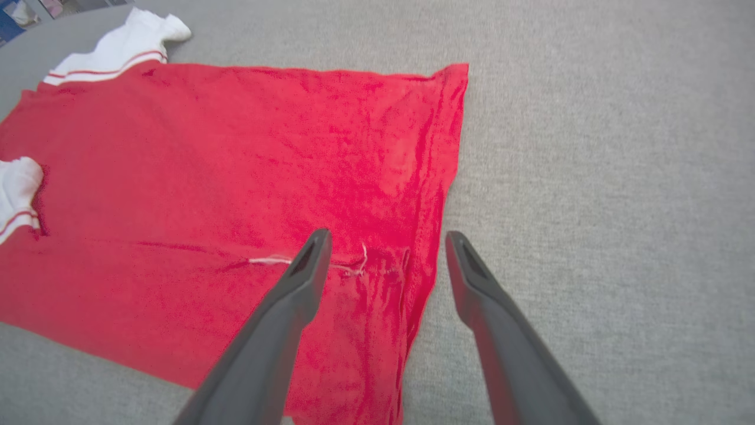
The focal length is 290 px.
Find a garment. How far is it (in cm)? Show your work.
Position in the image: (266, 160)
Endpoints: (189, 387), (241, 67)
Size in pixels = √((241 − 189)² + (387 − 67)²) = 324 px
Real size ≈ 23.8 cm
Depth = focal length × real size / size in pixels = 290 × 23.8 / 324 = 21.3 cm
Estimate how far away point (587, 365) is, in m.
0.132
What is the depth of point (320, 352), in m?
0.150
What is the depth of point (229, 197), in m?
0.194
